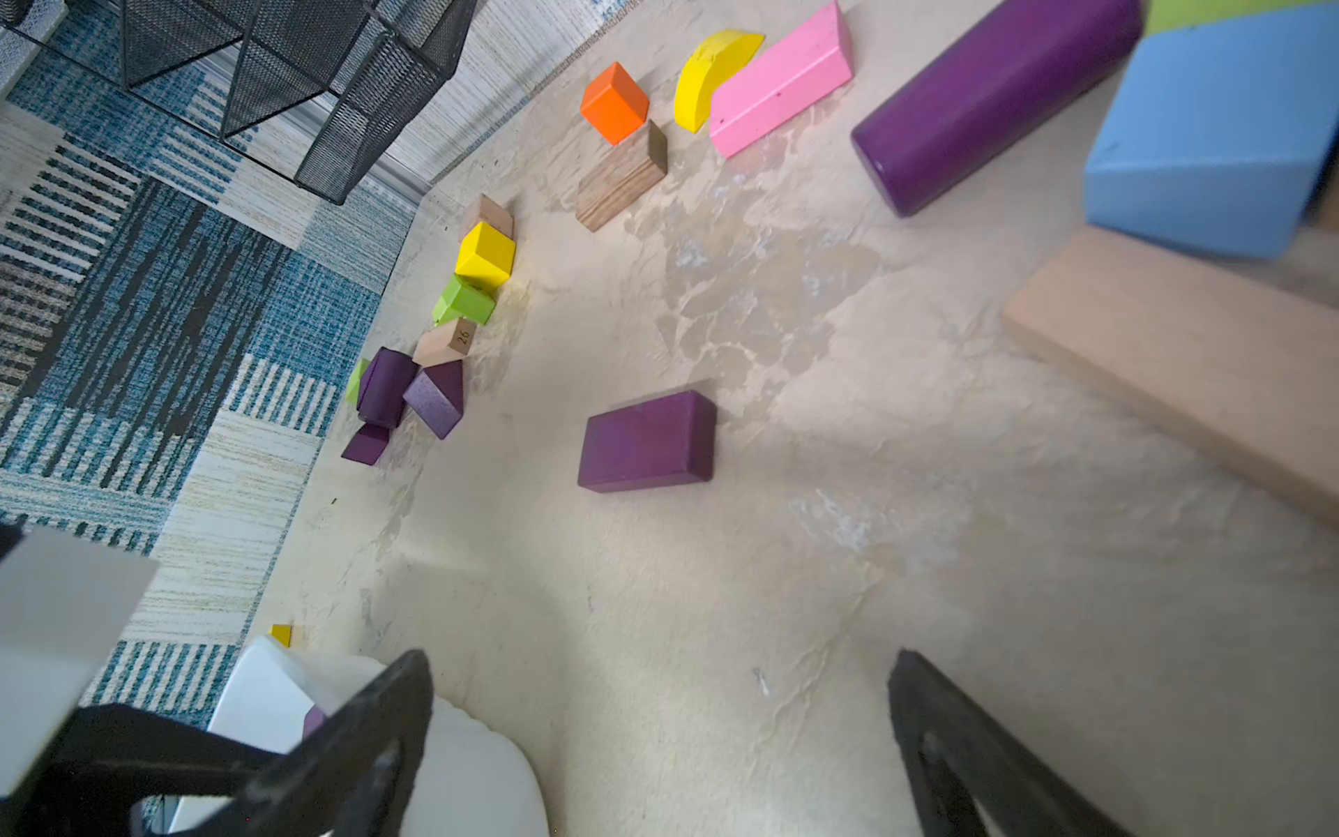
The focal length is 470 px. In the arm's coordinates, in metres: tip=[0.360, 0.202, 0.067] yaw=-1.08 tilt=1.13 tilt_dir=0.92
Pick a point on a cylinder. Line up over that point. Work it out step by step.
Cylinder: at (993, 101)
Where the gripper would land: (790, 688)
Error right in the picture: about 0.088 m
Error up in the picture: about 0.125 m
Picture right, in the arm's axes = (cos(yaw), sin(yaw)) = (cos(-1.08), sin(-1.08)) = (0.471, -0.882)
Picture up, in the arm's axes = (-sin(yaw), cos(yaw)) = (0.882, 0.471)
Move = error right * picture right + error up * picture up = 0.088 * (0.471, -0.882) + 0.125 * (0.882, 0.471) = (0.152, -0.019) m
New position = tip + move = (0.360, 0.202) + (0.152, -0.019) = (0.512, 0.183) m
Distance to move = sqrt(0.152^2 + (-0.019)^2) = 0.153 m
Lined up before moving (within 0.02 m)? 0.153 >= 0.02, so no
